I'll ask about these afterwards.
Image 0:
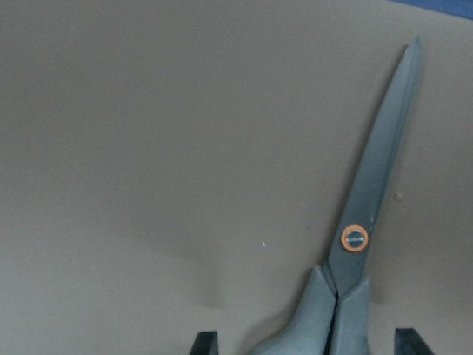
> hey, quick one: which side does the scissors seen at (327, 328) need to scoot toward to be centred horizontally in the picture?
left
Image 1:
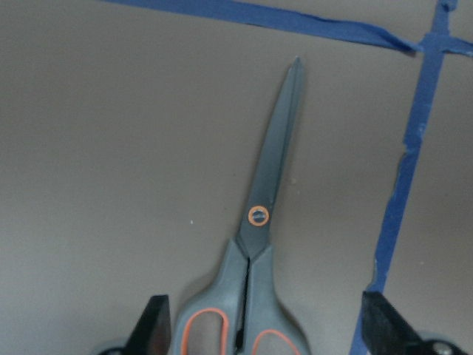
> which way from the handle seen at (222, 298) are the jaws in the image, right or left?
right
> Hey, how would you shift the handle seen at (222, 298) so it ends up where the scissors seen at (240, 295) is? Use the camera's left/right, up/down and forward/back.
right: 0.9 cm; up: 0.2 cm; forward: 0.1 cm
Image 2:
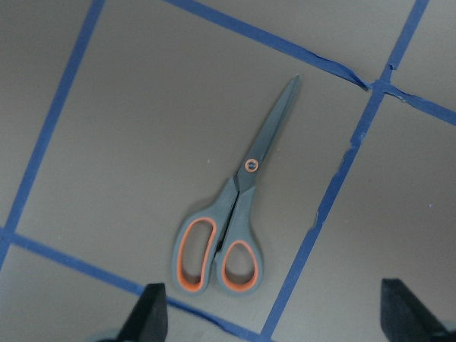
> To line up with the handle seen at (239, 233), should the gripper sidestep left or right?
left
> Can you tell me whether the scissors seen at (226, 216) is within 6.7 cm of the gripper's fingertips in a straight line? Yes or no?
no
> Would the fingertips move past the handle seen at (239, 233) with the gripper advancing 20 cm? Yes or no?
yes
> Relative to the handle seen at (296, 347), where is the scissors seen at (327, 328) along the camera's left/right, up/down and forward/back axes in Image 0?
right: 1.3 cm; up: 0.8 cm; forward: 0.0 cm
